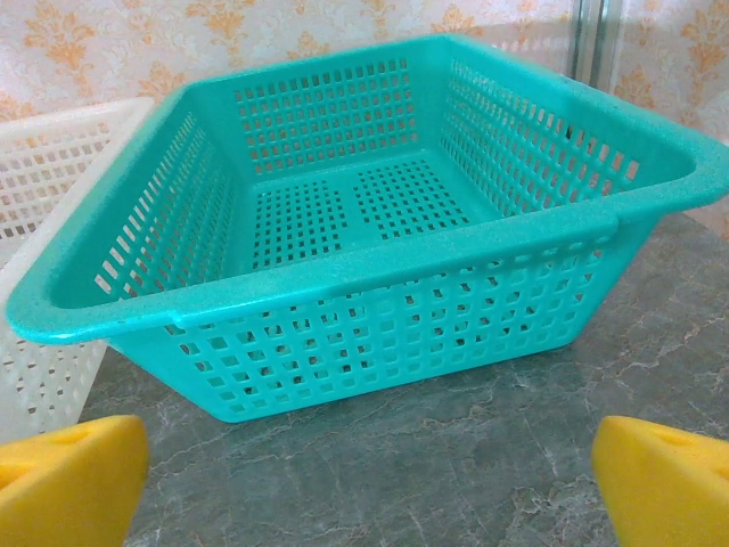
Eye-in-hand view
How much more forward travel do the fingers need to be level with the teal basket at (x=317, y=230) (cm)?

26.6

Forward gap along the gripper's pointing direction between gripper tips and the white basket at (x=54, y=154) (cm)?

32.6

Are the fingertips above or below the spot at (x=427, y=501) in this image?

above

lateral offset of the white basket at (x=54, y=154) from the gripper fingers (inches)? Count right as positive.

-11.0

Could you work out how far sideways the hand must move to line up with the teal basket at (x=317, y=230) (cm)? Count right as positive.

-4.2

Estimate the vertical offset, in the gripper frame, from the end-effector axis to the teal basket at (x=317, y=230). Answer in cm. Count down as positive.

5.6

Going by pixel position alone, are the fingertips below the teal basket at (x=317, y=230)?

yes

